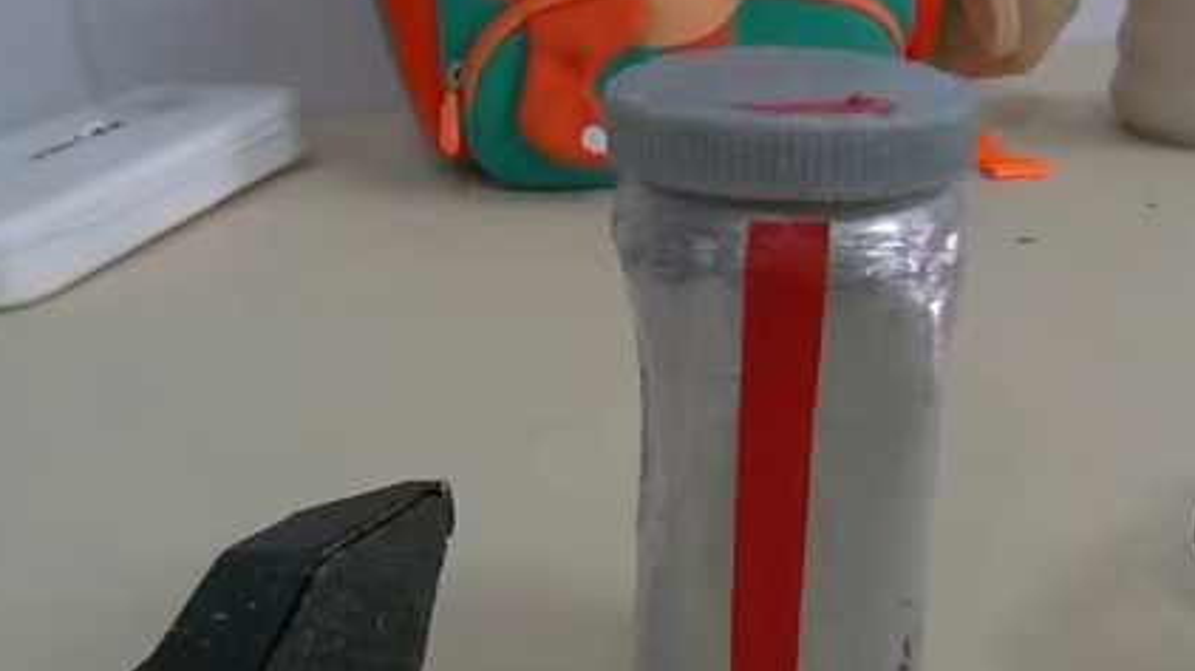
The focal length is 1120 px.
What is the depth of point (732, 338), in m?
0.135
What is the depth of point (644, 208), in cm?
13.6
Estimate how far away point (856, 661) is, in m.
0.159
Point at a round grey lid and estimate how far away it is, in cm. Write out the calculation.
Location: (768, 125)
Edge pixels: (610, 124), (975, 124)
Size in the image = 975 - 610 = 365 px
Actual size ≈ 4.3 cm
Distance = focal length · actual size / size in the image = 1120 · 4.3 / 365 = 13.2 cm
